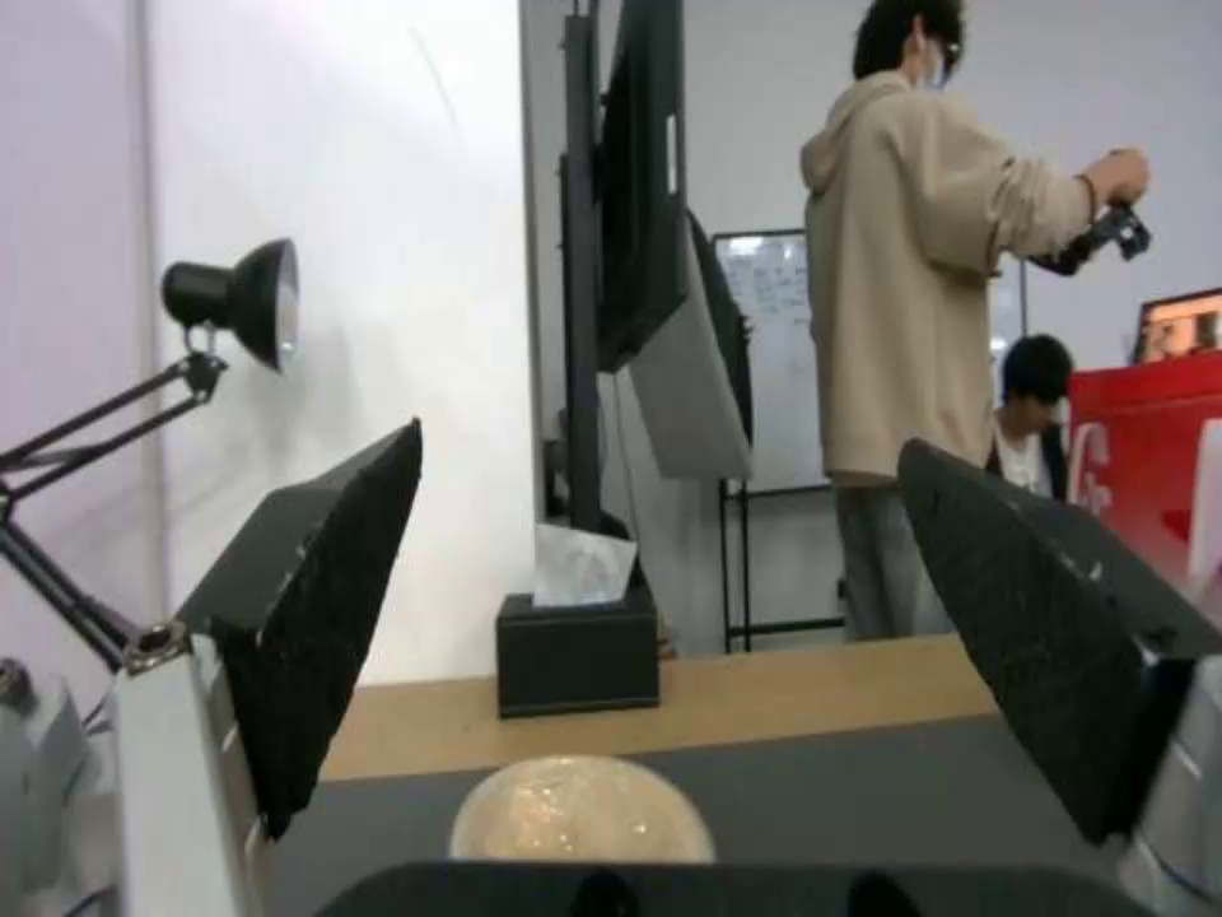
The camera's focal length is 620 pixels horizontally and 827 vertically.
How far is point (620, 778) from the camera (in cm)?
45.2
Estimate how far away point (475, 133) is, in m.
0.908
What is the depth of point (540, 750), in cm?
66.0
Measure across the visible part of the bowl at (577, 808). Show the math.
True size ≈ 15.4 cm
Edge pixels: (460, 807), (698, 810)
Size in pixels = sqrt((698 - 460)^2 + (810 - 807)^2) = 238 px
